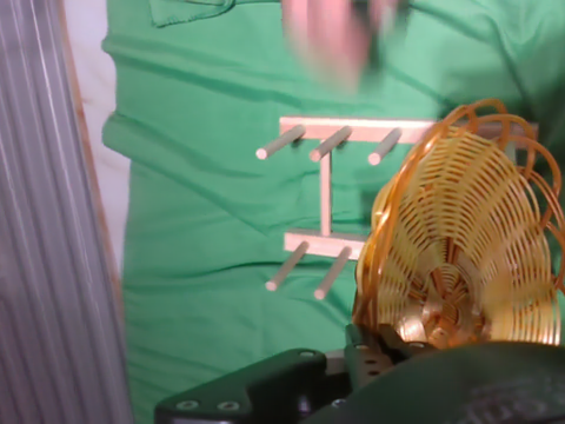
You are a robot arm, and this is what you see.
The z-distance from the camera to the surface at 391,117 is 45.8 centimetres.
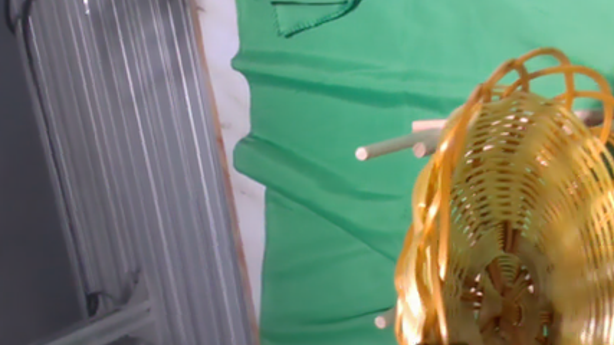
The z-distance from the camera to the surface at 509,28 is 43.7 centimetres.
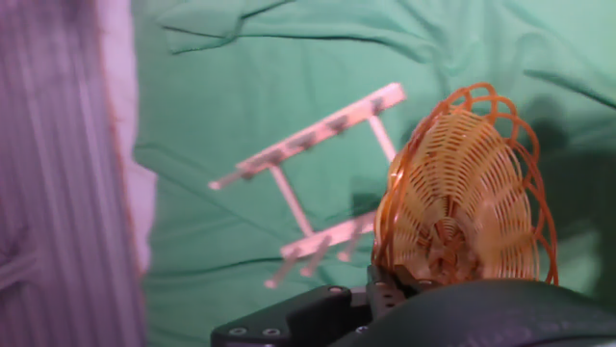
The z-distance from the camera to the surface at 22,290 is 70.2 centimetres.
